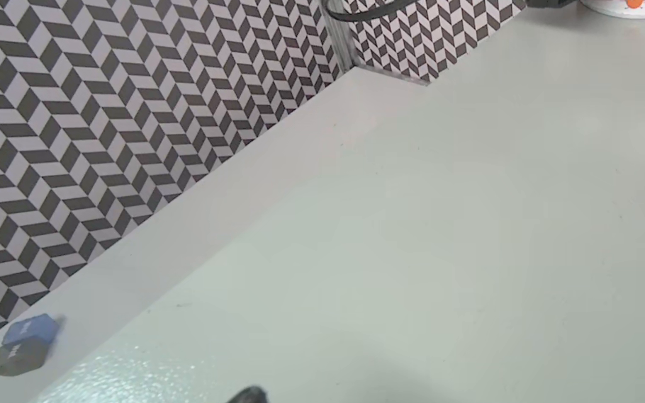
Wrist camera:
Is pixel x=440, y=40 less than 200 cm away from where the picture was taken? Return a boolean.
True
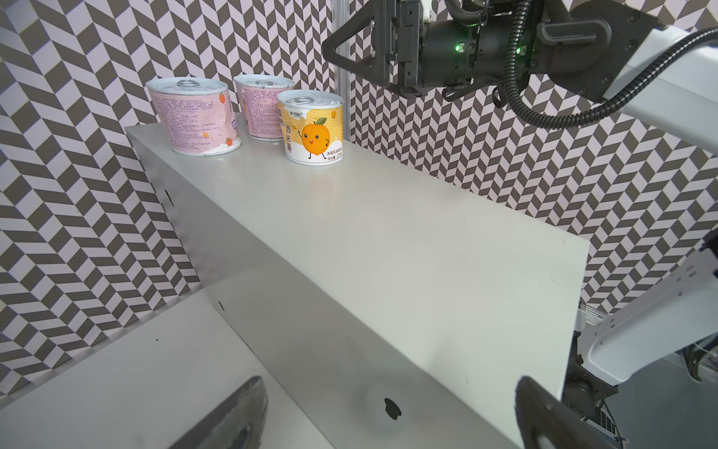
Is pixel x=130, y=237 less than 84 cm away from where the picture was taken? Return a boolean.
True
